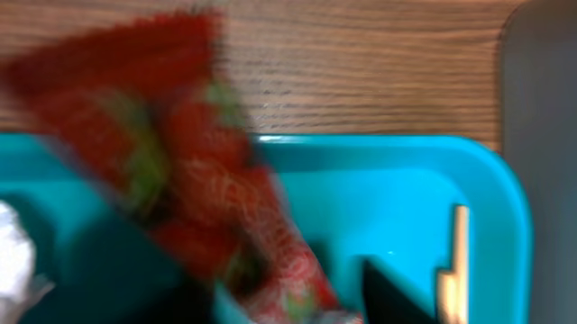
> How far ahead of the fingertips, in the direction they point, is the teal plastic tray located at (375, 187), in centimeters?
About 3.7 centimetres
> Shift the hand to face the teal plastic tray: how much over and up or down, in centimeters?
Right: 3.7 centimetres, then up: 0.8 centimetres
